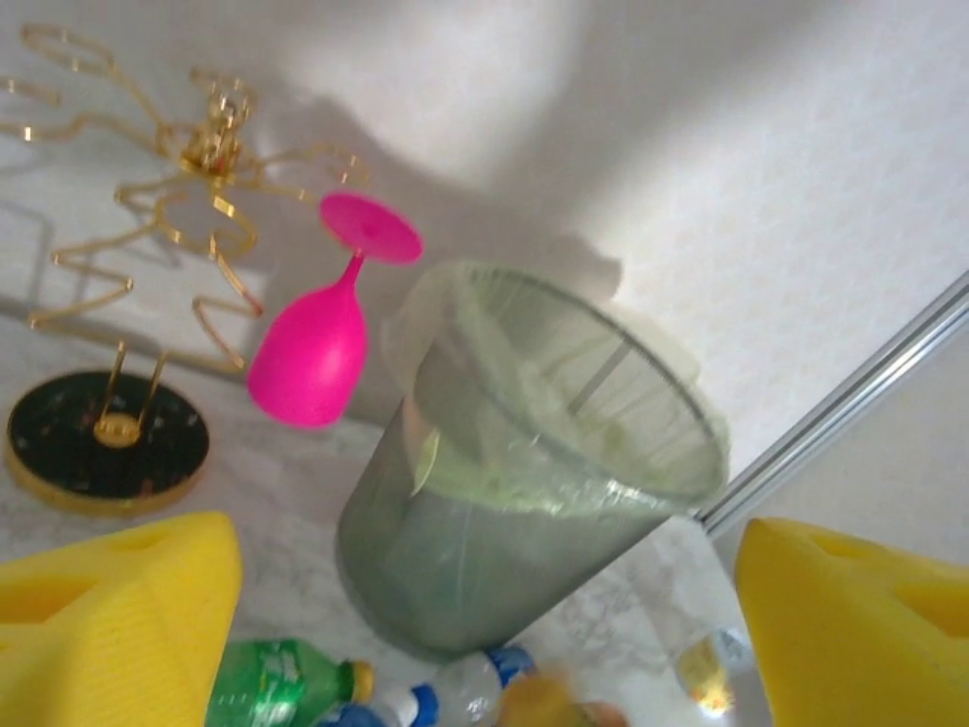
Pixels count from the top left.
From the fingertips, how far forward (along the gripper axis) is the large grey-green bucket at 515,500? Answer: 22.6 cm.
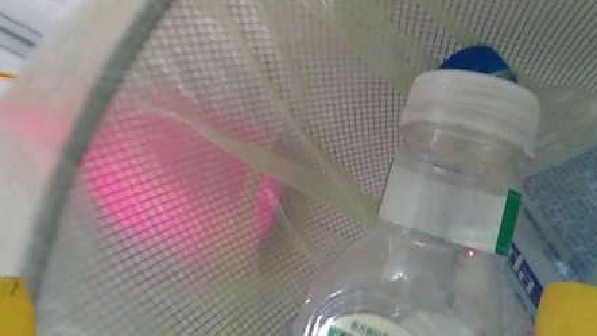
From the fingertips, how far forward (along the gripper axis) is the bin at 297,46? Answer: 12.6 cm.
